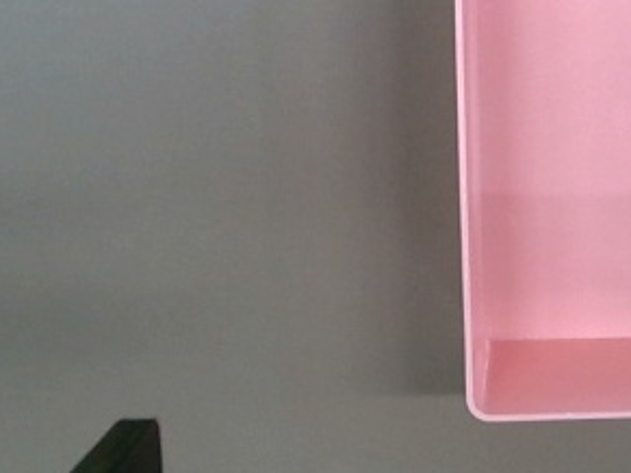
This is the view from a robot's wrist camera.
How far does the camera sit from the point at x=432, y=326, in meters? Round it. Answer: 0.62 m
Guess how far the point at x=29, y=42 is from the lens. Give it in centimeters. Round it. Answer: 61 cm
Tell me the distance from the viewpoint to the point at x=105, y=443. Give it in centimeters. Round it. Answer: 15 cm
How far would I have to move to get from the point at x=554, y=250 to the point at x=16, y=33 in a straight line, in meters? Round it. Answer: 0.40 m
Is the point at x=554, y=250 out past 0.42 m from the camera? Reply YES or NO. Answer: YES
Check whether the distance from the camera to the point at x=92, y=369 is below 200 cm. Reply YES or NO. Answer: YES
